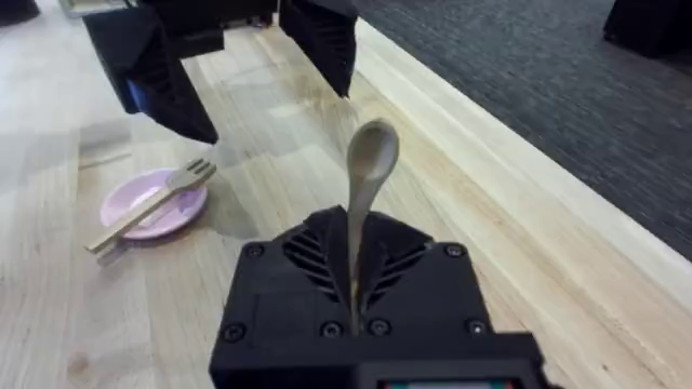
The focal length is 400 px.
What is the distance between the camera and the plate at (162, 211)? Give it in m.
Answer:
0.314 meters
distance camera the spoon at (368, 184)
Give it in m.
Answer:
0.181 meters
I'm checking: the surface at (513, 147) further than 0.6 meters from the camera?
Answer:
no
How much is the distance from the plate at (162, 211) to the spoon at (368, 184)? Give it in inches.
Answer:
8.2 inches
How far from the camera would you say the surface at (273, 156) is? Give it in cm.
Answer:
37.7 centimeters
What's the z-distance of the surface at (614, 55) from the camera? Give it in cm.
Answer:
259.2 centimeters
